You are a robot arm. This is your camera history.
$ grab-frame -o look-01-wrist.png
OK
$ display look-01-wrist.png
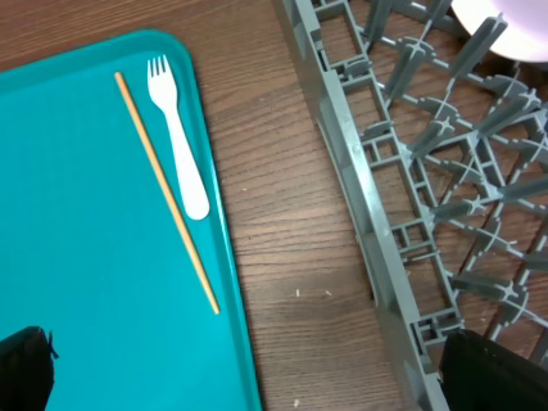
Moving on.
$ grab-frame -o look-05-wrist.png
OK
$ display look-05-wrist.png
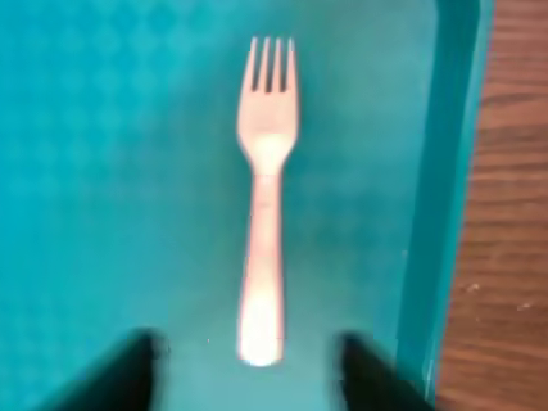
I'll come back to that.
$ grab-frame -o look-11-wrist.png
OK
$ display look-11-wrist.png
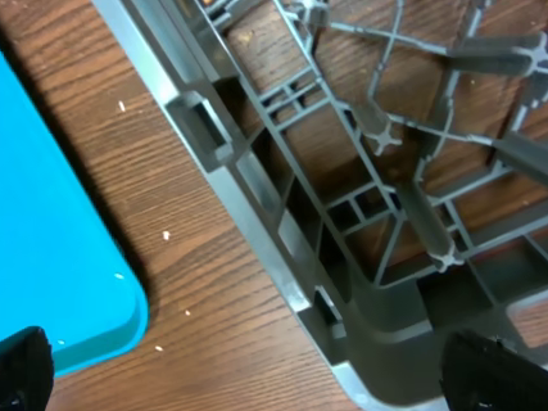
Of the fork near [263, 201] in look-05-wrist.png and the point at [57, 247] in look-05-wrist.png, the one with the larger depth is the point at [57, 247] in look-05-wrist.png.
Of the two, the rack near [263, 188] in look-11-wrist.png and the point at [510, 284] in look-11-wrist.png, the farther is the point at [510, 284] in look-11-wrist.png.
